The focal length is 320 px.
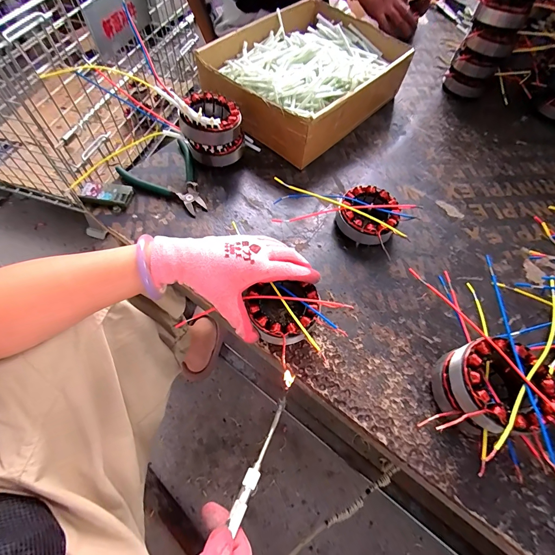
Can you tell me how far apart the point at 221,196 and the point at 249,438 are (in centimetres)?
63.9

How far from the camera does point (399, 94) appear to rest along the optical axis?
63.5 centimetres

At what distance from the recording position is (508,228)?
19.12 inches

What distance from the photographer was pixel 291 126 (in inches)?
17.69

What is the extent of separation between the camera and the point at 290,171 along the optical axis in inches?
20.13

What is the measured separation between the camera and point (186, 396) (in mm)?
878

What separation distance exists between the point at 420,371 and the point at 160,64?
4.265 feet

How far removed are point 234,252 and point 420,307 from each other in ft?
0.83

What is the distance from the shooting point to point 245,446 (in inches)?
32.08

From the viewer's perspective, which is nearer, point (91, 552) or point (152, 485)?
point (91, 552)

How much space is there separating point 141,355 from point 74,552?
0.669 feet

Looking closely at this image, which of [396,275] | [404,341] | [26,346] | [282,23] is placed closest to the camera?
[26,346]

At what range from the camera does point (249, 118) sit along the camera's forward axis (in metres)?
0.52

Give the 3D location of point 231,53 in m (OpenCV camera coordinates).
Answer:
(-0.078, -0.385, 0.538)

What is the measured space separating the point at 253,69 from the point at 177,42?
2.832 ft

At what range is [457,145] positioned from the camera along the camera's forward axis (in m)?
0.58

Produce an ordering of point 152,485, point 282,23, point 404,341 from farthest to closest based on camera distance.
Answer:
point 152,485 → point 282,23 → point 404,341

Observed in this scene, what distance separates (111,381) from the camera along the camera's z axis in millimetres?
385

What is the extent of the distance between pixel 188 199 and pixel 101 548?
1.382 feet

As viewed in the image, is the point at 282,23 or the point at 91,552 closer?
the point at 91,552

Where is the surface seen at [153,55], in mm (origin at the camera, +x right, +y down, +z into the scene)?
(-420, -755, 1068)

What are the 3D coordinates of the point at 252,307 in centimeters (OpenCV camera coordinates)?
(-2.8, 3.4, 35.8)

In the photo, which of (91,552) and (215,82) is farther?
(215,82)
